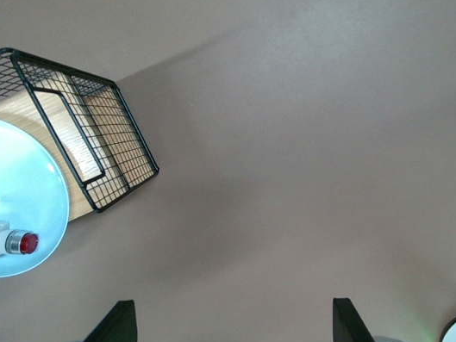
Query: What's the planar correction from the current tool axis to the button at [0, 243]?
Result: To center the button at [0, 243] on the tool axis, the gripper moves 27.4 centimeters to the left and 3.2 centimeters down.
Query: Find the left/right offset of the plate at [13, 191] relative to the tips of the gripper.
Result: Measured left/right from the fingertips, the plate at [13, 191] sits 26.5 centimeters to the left.
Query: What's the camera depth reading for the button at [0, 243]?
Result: Relative to the camera, the button at [0, 243] sits at a depth of 37.0 centimeters.
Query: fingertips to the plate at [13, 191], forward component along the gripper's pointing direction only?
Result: The forward distance from the fingertips along the tool axis to the plate at [13, 191] is 22.0 centimeters.
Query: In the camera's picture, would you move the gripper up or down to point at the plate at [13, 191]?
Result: To aim directly at the plate at [13, 191], the end effector must shift, in its own camera frame, up.
